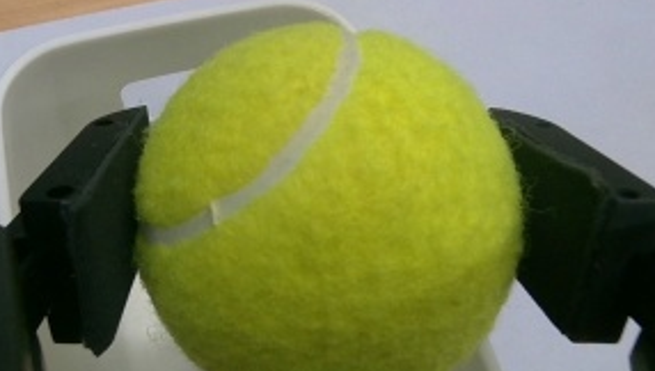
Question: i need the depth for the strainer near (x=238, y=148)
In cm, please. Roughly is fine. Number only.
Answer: Not in this picture

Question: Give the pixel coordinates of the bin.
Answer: (x=14, y=92)

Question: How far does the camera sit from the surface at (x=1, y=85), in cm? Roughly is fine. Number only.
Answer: 12

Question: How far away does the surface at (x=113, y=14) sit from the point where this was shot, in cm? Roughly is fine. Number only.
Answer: 25

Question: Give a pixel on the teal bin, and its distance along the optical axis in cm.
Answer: Not in this picture

